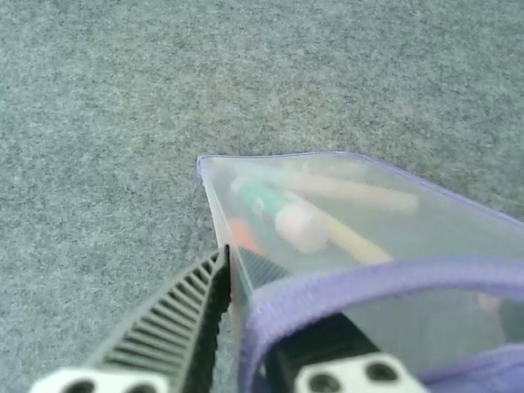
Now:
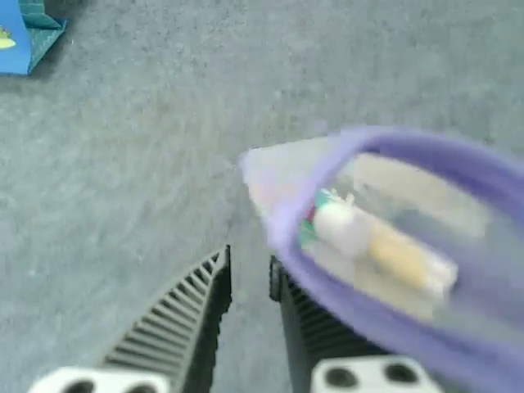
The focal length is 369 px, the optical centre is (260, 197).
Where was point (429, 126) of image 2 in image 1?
[443, 117]
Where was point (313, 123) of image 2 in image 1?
[331, 91]
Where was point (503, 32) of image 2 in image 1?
out of view
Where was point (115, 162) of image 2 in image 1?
[120, 88]
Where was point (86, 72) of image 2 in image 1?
out of view
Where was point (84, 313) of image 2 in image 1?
[62, 233]
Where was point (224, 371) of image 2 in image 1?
hidden
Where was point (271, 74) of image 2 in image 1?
[297, 32]
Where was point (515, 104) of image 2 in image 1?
out of view
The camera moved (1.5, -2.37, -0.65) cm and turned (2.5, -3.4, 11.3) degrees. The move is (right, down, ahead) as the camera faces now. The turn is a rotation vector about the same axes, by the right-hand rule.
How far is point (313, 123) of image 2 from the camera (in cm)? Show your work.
Match in image 1: (331, 91)
Lens distortion: small
Without the rotation = (331, 91) rotated by (-2.5, 3.4, -11.3) degrees = (332, 93)
Shift in y = 93 - 123 = -30 px
Pixels from centre = 93 - 197 = -104 px
Depth = (focal length × move down - pixels from centre × move ahead) / shift = (369 × (-2.37) - (-104) × (-0.65)) / (-30) = (-874.53 - 67.6) / (-30) = -942.13 / (-30) = 31.4 cm
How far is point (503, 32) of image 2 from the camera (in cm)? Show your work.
Match in image 1: out of view, so can't triangulate
Depth ≈ 33.6 cm
